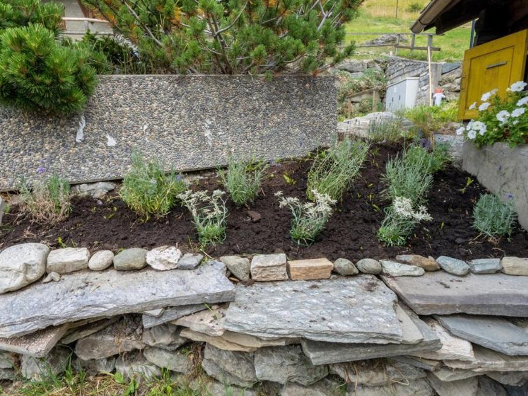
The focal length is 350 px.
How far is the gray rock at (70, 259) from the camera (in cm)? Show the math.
Edge pixels: (46, 262), (89, 257)
Real size ≈ 26.8 cm
Size in the image = sqrt((89 - 46)^2 + (262 - 257)^2) = 43 px
Distance = focal length * real size / size in the image = 350 * 26.8 / 43 = 218.1 cm
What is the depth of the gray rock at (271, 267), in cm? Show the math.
Edge pixels: (249, 267), (287, 267)
Real size ≈ 22.4 cm
Size in the image = 287 - 249 = 38 px
Distance = focal length * real size / size in the image = 350 * 22.4 / 38 = 206.3 cm
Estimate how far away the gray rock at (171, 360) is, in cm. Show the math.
Edge pixels: (143, 354), (193, 365)
Real size ≈ 30.8 cm
Size in the image = sqrt((193 - 143)^2 + (365 - 354)^2) = 51 px
Distance = focal length * real size / size in the image = 350 * 30.8 / 51 = 211.4 cm
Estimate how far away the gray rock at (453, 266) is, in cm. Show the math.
Edge pixels: (436, 260), (470, 269)
Real size ≈ 21.5 cm
Size in the image = sqrt((470 - 436)^2 + (269 - 260)^2) = 35 px
Distance = focal length * real size / size in the image = 350 * 21.5 / 35 = 215.0 cm
